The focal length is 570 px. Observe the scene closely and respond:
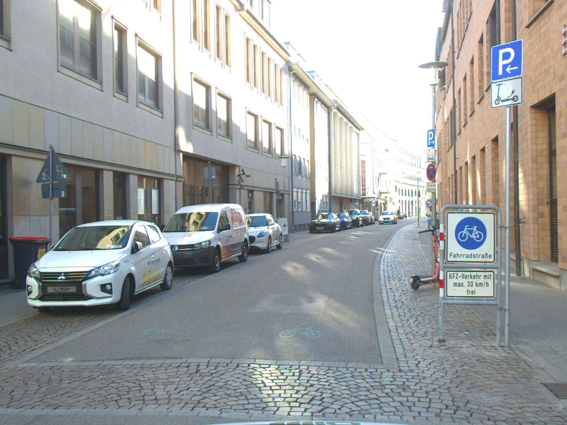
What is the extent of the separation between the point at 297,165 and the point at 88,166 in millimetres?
29432

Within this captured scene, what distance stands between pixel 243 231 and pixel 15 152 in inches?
291

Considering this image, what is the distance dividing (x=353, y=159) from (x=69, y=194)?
59395 millimetres

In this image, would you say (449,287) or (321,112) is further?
(321,112)

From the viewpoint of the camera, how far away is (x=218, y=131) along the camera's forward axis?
27.1 m

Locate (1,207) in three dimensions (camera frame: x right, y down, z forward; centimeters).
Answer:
(-593, -10, 1205)

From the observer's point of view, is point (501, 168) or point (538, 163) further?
point (501, 168)

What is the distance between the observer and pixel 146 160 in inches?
766

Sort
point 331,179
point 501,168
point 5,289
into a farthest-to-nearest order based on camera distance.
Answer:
point 331,179, point 501,168, point 5,289

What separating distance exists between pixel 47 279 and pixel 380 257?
1154cm

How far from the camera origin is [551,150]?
12.1 metres

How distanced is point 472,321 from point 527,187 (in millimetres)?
5910

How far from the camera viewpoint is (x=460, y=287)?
6933 millimetres

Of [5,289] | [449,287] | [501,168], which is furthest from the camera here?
[501,168]

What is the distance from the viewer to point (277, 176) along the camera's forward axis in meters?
38.4

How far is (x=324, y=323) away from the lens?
26.1 ft

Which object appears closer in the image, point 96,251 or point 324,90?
point 96,251

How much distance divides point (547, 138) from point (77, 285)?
975 centimetres

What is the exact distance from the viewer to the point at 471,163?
2396 cm

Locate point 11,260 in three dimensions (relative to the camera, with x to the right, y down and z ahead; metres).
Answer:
(-5.86, 1.00, 12.35)

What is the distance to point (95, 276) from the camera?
30.8ft

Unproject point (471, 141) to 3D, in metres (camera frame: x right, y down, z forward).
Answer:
(7.84, -2.84, 23.78)

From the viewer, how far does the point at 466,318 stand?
837 cm
